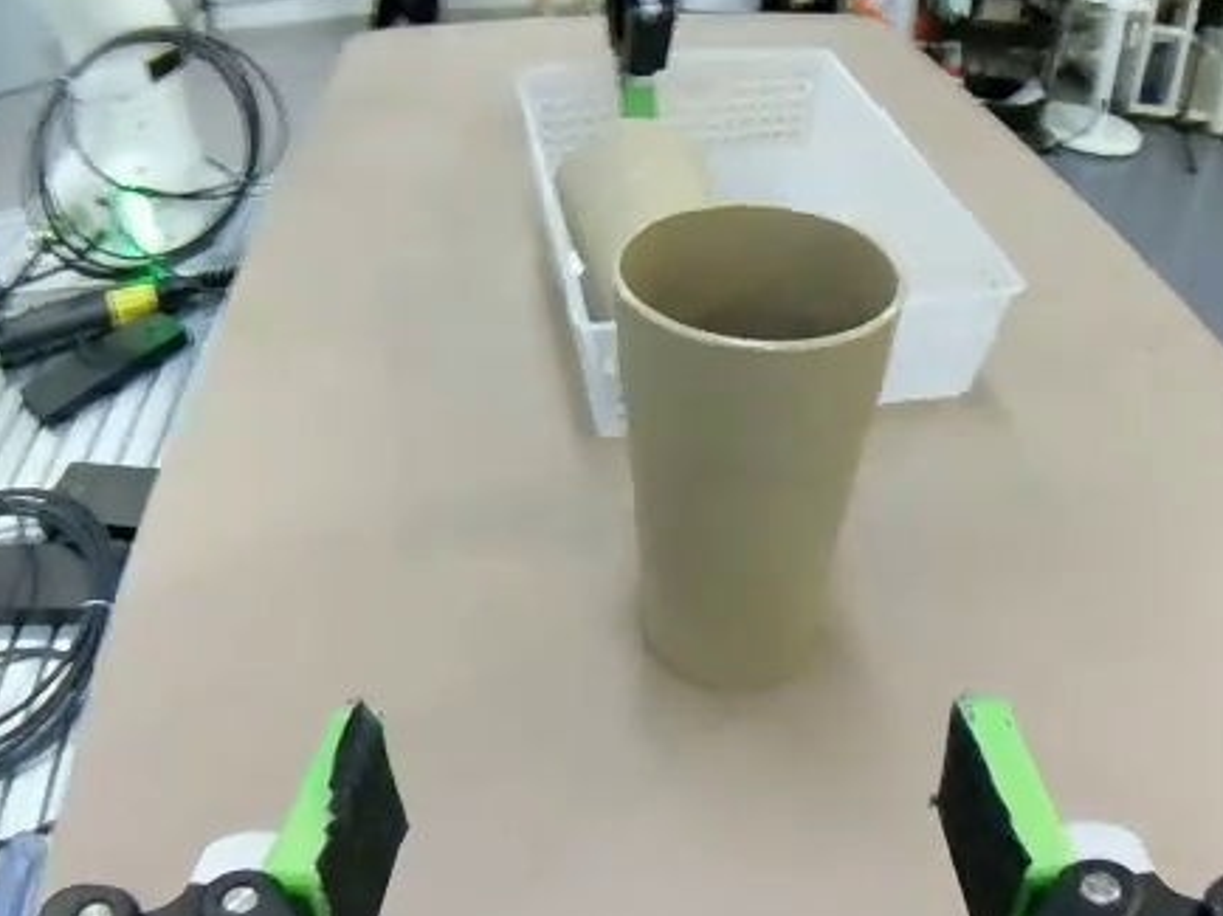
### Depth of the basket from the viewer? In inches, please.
26.4

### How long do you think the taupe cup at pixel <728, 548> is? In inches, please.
6.5

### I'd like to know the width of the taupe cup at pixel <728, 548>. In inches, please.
2.7

